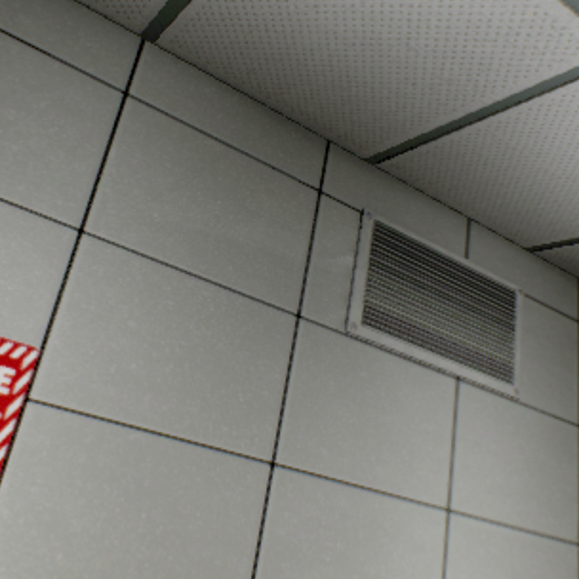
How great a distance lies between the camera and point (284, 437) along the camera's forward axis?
6.75ft

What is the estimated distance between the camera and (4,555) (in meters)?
1.51

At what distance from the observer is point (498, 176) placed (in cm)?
239

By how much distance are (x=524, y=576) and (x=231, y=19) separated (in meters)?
2.37

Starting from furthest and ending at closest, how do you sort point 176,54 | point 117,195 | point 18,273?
point 176,54
point 117,195
point 18,273

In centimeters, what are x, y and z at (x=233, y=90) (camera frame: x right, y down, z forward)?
(-21, -72, 211)

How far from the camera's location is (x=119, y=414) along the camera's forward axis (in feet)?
5.66

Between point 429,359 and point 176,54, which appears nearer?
point 176,54

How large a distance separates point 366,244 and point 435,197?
47cm

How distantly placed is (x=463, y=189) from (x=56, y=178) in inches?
63.5

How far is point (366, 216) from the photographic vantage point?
2.40 m

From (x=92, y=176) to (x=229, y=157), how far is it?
1.68 feet

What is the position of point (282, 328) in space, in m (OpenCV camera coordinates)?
(-0.04, 0.12, 2.11)

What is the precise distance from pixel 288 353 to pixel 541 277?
154 centimetres

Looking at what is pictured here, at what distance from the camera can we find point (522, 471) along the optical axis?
2.75m

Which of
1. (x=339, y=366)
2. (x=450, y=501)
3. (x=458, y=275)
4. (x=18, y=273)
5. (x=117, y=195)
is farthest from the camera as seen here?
(x=458, y=275)

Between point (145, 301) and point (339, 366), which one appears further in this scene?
point (339, 366)

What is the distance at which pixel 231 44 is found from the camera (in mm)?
1867

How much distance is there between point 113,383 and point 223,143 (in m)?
0.89

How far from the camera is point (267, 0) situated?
5.46ft

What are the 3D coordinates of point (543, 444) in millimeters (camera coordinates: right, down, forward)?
(1059, 639, 2865)

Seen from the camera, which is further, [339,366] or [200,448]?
[339,366]

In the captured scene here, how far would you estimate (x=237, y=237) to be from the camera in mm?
2044
